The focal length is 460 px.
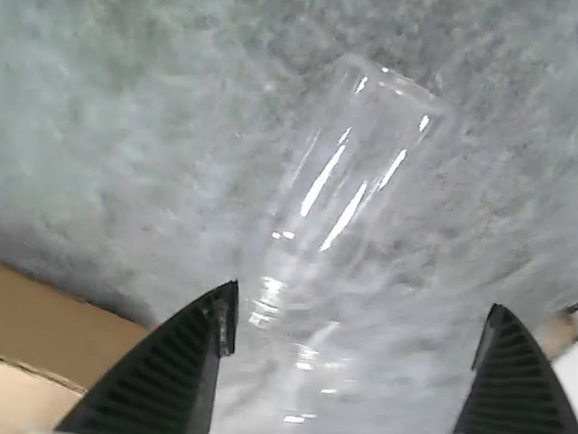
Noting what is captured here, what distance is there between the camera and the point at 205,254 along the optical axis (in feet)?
0.695

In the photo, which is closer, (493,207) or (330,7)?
(330,7)

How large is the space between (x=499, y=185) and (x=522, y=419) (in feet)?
0.451

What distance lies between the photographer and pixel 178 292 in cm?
21.9

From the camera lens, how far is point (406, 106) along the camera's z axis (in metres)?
0.186

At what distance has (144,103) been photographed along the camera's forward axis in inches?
7.20

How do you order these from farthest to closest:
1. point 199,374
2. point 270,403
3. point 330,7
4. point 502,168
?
1. point 270,403
2. point 502,168
3. point 330,7
4. point 199,374

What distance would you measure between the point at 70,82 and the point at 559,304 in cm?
24.2

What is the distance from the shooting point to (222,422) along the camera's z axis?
0.254 metres

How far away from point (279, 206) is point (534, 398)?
0.434 ft

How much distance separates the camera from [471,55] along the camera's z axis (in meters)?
0.178

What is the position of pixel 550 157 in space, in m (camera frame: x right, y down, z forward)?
(0.111, -0.025, 0.196)

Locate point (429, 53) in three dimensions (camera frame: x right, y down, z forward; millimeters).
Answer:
(53, -62, 177)

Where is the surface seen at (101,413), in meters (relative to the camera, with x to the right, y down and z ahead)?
(-0.034, 0.036, 0.084)

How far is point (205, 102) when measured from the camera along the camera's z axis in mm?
183

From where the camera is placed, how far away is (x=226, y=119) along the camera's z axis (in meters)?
0.186

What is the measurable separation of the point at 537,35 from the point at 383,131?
6.6cm

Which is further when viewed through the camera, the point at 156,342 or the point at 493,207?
the point at 493,207

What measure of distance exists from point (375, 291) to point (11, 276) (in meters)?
0.170

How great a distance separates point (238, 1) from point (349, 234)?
4.15 inches

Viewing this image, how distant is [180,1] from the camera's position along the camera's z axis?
168 millimetres

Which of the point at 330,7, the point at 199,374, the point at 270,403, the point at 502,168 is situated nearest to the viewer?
the point at 199,374

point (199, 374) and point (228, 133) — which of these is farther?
point (228, 133)
